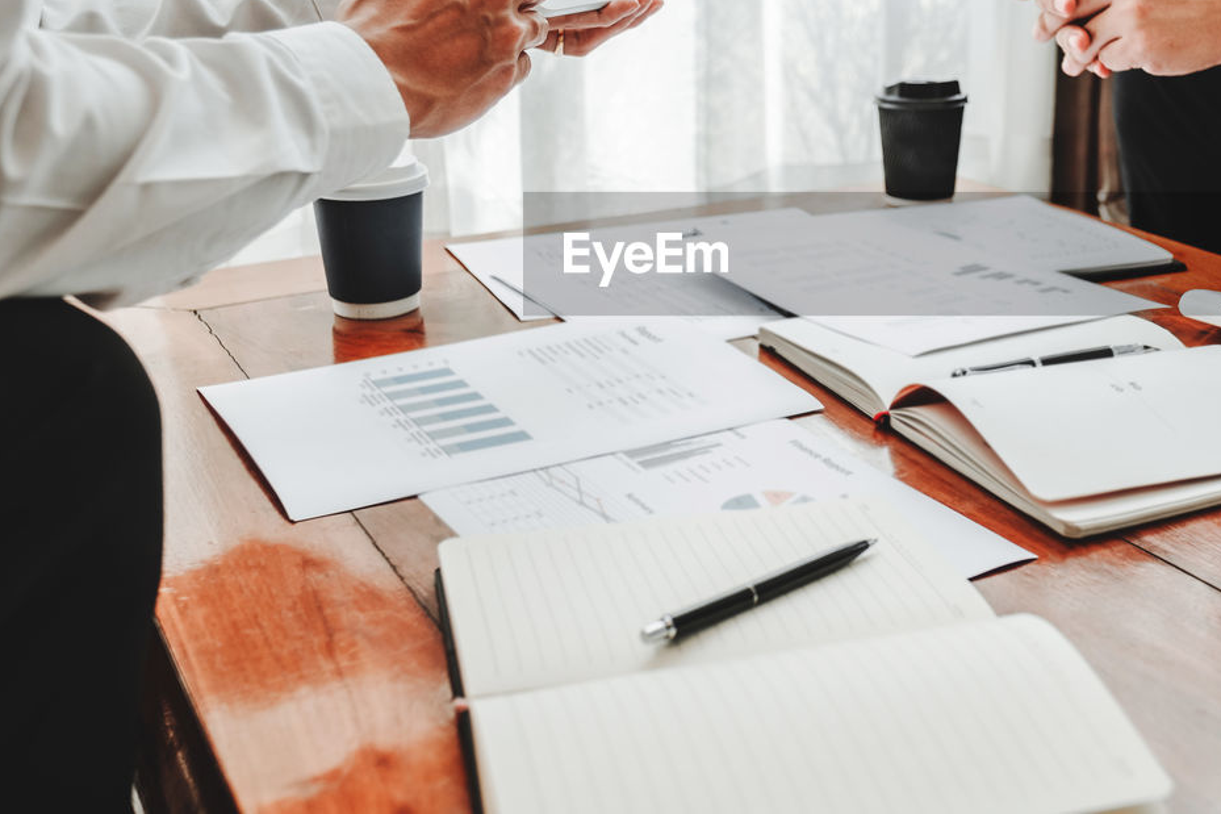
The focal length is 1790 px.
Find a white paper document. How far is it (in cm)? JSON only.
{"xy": [488, 407], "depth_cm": 95.0}
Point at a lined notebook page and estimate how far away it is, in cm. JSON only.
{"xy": [677, 570], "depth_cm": 75.1}
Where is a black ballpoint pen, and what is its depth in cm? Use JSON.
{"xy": [751, 593], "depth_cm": 72.4}
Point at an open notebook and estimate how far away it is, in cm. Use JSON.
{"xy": [1092, 422], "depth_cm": 87.3}
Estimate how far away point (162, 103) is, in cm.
76.2
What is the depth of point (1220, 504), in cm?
84.1
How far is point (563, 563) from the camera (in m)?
0.751
